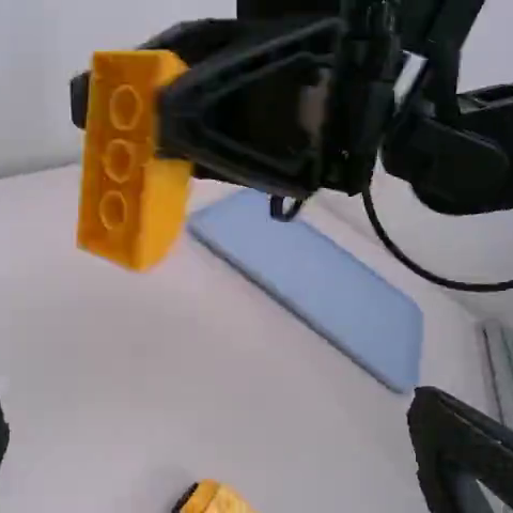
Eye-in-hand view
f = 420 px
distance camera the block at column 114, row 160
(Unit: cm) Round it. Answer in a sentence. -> The distance between the lens and the block at column 114, row 160 is 12 centimeters.
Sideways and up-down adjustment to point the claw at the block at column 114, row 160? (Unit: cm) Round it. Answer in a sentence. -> For the TCP to aim directly at the block at column 114, row 160, the required in-plane correction is 3 centimeters to the left and 5 centimeters up.
